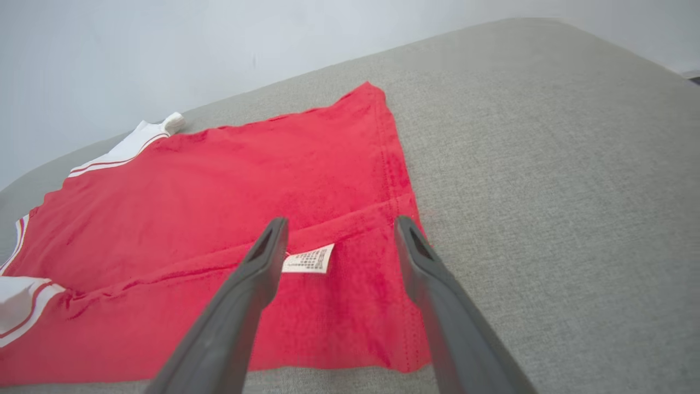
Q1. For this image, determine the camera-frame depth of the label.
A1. 149 mm

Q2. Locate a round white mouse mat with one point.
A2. no round white mouse mat visible

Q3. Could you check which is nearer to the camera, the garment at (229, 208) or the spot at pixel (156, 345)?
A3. the spot at pixel (156, 345)

